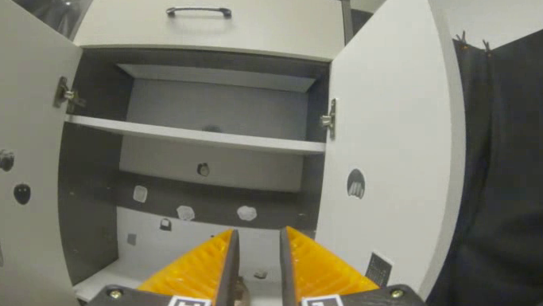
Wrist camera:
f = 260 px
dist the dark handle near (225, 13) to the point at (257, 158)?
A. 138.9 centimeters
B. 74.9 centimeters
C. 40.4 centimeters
C.

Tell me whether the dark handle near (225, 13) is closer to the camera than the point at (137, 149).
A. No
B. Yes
B.

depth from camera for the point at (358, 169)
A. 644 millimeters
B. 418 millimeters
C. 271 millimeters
C.

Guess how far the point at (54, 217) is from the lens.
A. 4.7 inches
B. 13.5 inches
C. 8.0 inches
B.

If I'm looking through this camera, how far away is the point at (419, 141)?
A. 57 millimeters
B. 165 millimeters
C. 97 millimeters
B.

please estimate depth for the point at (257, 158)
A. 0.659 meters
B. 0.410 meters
A.

